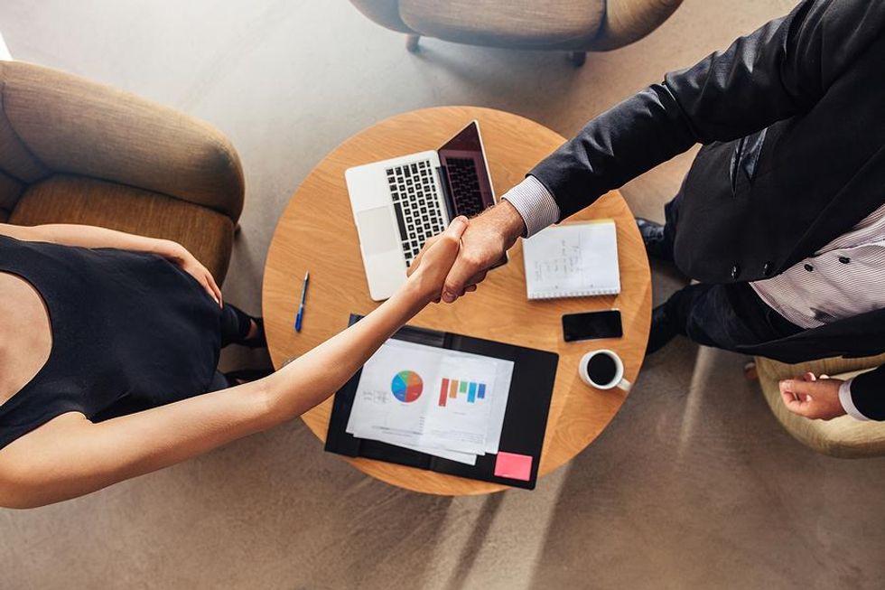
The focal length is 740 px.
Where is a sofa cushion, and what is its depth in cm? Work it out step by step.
Position in the image: (130, 214)
Endpoints: (25, 191), (231, 238)
Apparent size = sqrt((231 - 25)**2 + (238 - 191)**2) = 211 px
Physical size ~ 54.5 cm
Depth = focal length * physical size / apparent size = 740 * 54.5 / 211 = 191.1 cm
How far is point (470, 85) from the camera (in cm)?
240.8
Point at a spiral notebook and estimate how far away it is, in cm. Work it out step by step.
Position in the image: (572, 260)
Endpoints: (526, 271), (617, 250)
Apparent size = sqrt((617 - 526)**2 + (271 - 250)**2) = 93 px
Physical size ~ 21.6 cm
Depth = focal length * physical size / apparent size = 740 * 21.6 / 93 = 171.9 cm
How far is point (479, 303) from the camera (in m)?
1.707
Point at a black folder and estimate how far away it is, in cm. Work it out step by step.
Position in the image: (515, 414)
Endpoints: (329, 426), (549, 407)
Apparent size = sqrt((549 - 329)**2 + (426 - 407)**2) = 221 px
Physical size ~ 49.9 cm
Depth = focal length * physical size / apparent size = 740 * 49.9 / 221 = 167.1 cm
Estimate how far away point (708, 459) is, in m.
2.183
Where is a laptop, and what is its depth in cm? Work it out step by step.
Position in the image: (414, 204)
Endpoints: (362, 257), (481, 139)
Apparent size = sqrt((481 - 362)**2 + (257 - 139)**2) = 168 px
Physical size ~ 39.3 cm
Depth = focal length * physical size / apparent size = 740 * 39.3 / 168 = 173.1 cm
